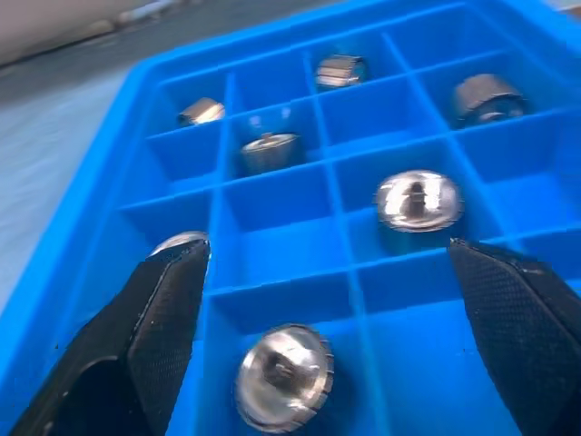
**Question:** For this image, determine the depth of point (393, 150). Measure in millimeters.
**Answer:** About 156 millimeters.

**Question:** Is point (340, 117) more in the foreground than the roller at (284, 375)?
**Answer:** No.

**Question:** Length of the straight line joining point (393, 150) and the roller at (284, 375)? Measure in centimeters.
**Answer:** About 10.2 centimeters.

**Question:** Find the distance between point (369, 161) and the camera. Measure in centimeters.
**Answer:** About 15.7 centimeters.

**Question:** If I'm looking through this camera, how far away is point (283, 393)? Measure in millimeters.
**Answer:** About 109 millimeters.

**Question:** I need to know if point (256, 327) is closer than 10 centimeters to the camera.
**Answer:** No.

